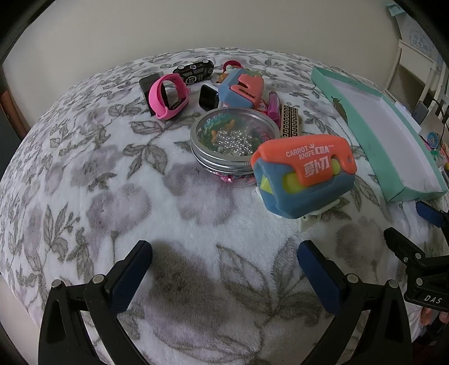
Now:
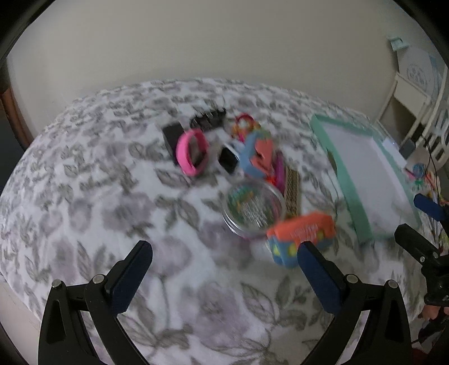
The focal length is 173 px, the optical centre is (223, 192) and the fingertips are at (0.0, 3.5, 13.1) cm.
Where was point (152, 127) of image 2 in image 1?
[136, 90]
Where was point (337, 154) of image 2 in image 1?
[346, 102]
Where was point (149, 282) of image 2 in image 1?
[101, 242]
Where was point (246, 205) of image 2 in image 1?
[222, 132]
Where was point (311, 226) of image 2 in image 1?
[319, 149]
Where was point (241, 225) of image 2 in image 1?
[213, 152]
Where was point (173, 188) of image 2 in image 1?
[145, 135]
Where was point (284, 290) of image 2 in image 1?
[285, 260]
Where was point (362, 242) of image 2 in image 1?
[389, 200]
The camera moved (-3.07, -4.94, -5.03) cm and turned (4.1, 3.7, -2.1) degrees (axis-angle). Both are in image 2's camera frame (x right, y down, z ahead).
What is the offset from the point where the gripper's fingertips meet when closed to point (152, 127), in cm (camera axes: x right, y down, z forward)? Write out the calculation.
In image 1: (136, 90)
Lens distortion: too large to triangulate
Depth ≈ 29.6 cm
Right of the camera ≈ -13.7 cm
Down from the camera ≈ -12.6 cm
Offset = (right, down, depth) - fingertips = (-13.7, -12.6, 29.6) - (0.0, 3.5, 13.1) = (-13.7, -16.1, 16.5) cm
Is that point where the fingertips would close? no
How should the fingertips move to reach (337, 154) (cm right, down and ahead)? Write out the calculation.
In image 1: (346, 102)
Lens distortion: too large to triangulate
Depth ≈ 24.3 cm
Right of the camera ≈ 19.5 cm
Down from the camera ≈ -6.5 cm
Offset = (right, down, depth) - fingertips = (19.5, -6.5, 24.3) - (0.0, 3.5, 13.1) = (19.5, -10.0, 11.2) cm
Is that point where the fingertips would close? no
